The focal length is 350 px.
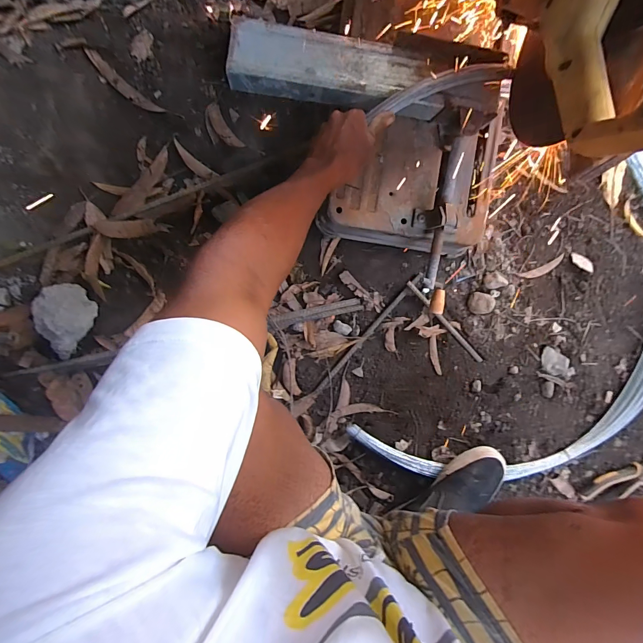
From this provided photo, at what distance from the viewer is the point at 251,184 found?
0.62 m

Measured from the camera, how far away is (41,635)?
114 mm

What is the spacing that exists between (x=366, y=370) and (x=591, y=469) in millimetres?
484

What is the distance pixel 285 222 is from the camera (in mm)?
332

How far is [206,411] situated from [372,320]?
48.0cm

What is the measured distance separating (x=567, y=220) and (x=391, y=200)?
362 millimetres

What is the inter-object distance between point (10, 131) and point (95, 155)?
0.370ft

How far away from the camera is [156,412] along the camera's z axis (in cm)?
18.5

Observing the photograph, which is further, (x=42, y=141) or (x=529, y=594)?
(x=42, y=141)

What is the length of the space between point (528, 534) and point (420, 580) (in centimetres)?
14.6

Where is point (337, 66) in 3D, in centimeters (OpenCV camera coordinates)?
(2.2, -35.5, 48.3)

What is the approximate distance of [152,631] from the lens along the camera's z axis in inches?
5.23

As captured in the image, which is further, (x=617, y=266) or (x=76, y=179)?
(x=617, y=266)

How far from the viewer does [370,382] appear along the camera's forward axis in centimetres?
65.8

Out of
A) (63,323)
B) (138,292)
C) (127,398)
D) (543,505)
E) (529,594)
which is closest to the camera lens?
(127,398)

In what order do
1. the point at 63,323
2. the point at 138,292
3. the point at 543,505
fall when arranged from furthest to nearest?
the point at 138,292, the point at 63,323, the point at 543,505

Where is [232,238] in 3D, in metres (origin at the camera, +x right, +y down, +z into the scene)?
(-0.074, -0.069, 0.289)

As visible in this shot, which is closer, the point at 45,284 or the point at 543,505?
the point at 543,505

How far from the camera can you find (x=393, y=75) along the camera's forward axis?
0.49 m

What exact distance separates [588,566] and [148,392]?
415mm

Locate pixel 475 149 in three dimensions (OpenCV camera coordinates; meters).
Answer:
(0.249, -0.277, 0.559)

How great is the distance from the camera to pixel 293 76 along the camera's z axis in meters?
0.47

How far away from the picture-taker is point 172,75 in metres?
0.59
